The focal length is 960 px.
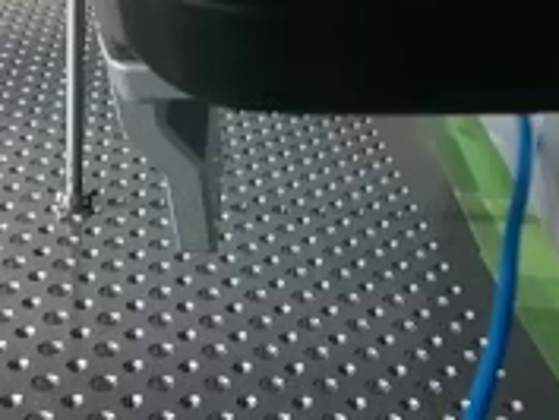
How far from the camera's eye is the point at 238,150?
537mm

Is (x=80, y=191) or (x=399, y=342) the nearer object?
(x=399, y=342)

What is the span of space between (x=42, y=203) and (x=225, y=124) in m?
0.15

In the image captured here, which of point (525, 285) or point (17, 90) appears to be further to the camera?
point (17, 90)

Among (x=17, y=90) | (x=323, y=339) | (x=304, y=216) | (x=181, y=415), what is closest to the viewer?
(x=181, y=415)

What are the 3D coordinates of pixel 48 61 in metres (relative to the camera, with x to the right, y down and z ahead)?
(-0.150, -0.097, 0.628)

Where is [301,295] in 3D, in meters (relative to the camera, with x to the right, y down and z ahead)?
(0.009, 0.037, 0.411)

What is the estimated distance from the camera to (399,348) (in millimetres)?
380

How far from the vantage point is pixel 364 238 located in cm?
45.9

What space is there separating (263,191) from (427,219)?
0.09m

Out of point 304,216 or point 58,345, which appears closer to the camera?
point 58,345

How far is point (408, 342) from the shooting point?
0.38 meters

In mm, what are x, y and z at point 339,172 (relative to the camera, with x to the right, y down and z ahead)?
(33, -21, 526)

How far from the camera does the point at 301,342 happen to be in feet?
1.23

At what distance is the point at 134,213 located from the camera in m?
0.46

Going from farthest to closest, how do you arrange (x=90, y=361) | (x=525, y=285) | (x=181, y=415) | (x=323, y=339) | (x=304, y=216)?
(x=304, y=216) → (x=525, y=285) → (x=323, y=339) → (x=90, y=361) → (x=181, y=415)

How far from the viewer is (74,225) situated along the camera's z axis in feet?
1.45

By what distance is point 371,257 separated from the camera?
0.45m

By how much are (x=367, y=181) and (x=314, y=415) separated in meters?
0.20

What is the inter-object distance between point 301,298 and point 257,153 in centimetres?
14.6

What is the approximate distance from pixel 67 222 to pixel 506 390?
0.690ft

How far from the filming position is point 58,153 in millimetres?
508
